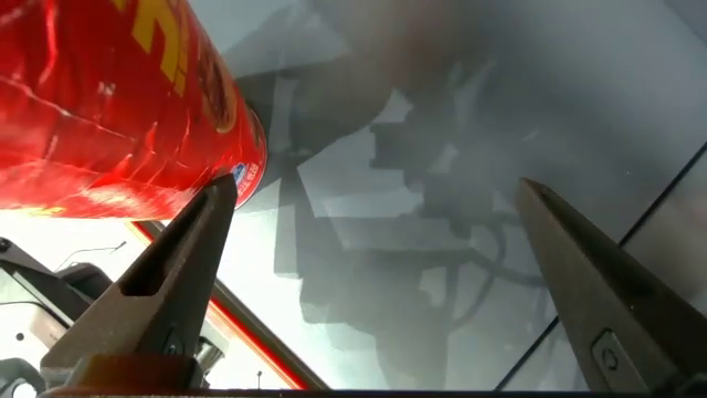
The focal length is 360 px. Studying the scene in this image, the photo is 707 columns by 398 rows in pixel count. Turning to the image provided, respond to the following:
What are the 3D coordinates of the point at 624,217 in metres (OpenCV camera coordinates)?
(0.173, 0.012, 0.228)

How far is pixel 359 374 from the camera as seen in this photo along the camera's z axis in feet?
0.639

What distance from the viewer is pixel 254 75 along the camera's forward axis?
203 millimetres

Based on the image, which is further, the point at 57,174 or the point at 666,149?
the point at 666,149

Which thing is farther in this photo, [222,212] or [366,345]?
[366,345]

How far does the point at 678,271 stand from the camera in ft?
0.752

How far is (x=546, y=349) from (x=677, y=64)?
0.210m

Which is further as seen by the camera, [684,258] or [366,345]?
[684,258]

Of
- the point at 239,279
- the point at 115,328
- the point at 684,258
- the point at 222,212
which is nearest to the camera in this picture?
the point at 115,328

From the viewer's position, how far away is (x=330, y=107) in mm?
208

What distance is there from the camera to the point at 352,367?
19.5cm

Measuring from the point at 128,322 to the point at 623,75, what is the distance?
30.0 cm

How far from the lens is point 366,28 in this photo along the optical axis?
21.6 cm

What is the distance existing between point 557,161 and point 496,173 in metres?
0.042

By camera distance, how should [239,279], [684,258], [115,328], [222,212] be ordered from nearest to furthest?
[115,328] < [222,212] < [239,279] < [684,258]

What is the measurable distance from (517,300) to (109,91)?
219mm

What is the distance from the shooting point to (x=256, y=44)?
0.206m

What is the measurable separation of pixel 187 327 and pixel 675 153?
301 millimetres

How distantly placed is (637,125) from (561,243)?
0.201 metres

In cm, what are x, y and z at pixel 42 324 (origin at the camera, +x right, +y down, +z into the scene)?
(-27.4, 11.2, 31.7)

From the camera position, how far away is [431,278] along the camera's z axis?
0.676 feet

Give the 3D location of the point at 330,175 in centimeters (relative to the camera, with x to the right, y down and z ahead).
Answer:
(-1.2, -1.3, 20.4)

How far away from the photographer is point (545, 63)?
231mm
